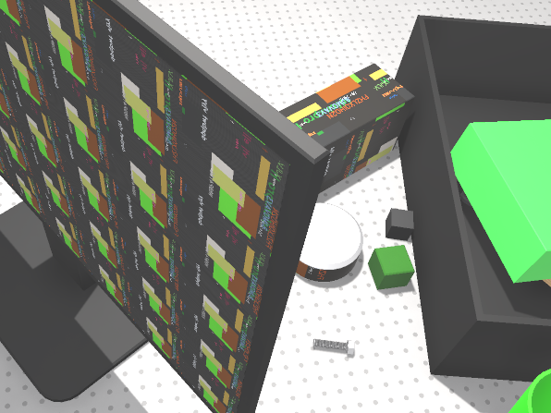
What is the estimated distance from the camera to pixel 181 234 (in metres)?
0.318

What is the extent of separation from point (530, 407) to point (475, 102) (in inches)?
18.44

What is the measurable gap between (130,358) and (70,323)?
6.8cm

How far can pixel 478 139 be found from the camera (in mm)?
685

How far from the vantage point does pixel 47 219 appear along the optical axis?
52.4cm

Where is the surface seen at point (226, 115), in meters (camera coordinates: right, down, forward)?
(-0.018, -0.032, 0.226)

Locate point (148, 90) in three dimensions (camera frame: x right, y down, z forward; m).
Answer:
(-0.053, -0.048, 0.259)

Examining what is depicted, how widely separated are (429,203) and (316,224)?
0.389 ft

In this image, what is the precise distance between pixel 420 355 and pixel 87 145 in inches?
16.71

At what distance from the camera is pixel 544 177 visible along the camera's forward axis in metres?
0.667

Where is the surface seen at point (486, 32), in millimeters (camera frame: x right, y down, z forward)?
(252, -209, 785)

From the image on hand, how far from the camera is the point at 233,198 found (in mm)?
256

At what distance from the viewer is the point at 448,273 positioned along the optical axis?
23.78 inches

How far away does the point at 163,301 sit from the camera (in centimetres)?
40.5

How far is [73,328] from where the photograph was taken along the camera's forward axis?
59.9 centimetres

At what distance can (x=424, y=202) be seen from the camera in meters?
0.689
